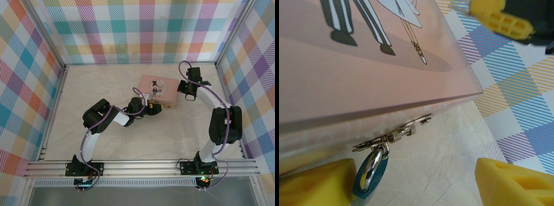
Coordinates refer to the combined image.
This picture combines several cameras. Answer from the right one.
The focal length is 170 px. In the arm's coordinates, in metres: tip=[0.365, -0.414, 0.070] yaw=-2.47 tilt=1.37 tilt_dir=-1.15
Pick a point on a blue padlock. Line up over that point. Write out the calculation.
Blue padlock: pixel (368, 186)
Spot straight below the gripper: (360, 187)
Gap right in the picture ≈ -0.022 m (measured parallel to the ground, though from here the point appears right of the landing spot)
Gap up in the picture ≈ -0.015 m
Picture right, in the arm's axes = (cos(yaw), sin(yaw)) = (cos(-2.47), sin(-2.47)) = (-0.783, -0.622)
Picture up, in the arm's axes = (-sin(yaw), cos(yaw)) = (0.622, -0.783)
Move = gap right × picture right + gap up × picture up = -0.022 × (-0.783, -0.622) + (-0.015) × (0.622, -0.783) = (0.008, 0.025) m
Target = tip + move = (0.365, -0.414) + (0.008, 0.025) = (0.373, -0.389) m
Length of the move = √(0.008² + 0.025²) = 0.026 m
Lined up to begin with (within 0.02 m)? 0.026 ≥ 0.02, so no
